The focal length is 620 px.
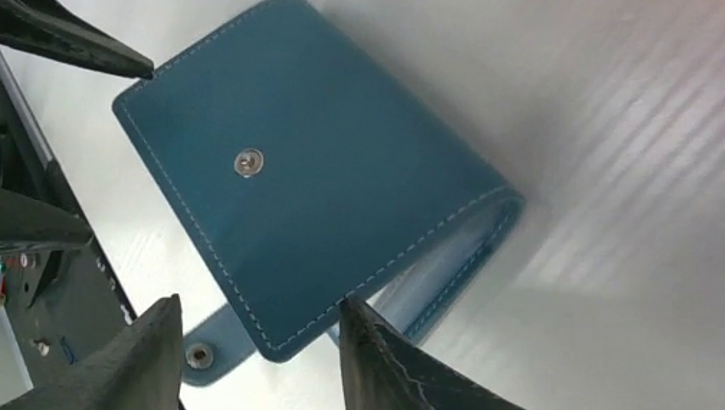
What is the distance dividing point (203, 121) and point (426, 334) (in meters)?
0.090

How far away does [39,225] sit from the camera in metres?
0.174

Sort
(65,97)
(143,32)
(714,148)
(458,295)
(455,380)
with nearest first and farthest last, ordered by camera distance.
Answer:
(455,380)
(714,148)
(458,295)
(143,32)
(65,97)

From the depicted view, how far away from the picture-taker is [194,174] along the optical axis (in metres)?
0.172

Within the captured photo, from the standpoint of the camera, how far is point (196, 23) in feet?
0.868

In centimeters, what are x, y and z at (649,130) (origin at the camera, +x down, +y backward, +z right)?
(-1.7, -15.4, 6.4)

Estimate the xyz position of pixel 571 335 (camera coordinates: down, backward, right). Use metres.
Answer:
(0.033, -0.162, 0.051)

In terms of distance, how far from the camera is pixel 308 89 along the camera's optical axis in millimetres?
181

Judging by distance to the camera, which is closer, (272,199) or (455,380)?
(455,380)

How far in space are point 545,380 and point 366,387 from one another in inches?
3.19

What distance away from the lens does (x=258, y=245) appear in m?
0.160

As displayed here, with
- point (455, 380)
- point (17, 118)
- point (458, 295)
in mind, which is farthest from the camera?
point (17, 118)

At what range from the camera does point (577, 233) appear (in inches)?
6.38

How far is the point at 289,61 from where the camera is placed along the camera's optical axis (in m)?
0.187

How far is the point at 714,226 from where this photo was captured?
0.145 metres

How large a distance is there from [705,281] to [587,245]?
2.5 centimetres

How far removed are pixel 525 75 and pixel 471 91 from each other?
0.016 metres

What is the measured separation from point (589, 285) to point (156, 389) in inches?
4.26

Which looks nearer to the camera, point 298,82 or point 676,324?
point 676,324

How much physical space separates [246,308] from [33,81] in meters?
0.304

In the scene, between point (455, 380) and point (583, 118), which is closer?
point (455, 380)

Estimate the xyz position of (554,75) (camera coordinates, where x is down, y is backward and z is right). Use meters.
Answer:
(-0.032, -0.168, 0.047)

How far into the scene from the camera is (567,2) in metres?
0.167
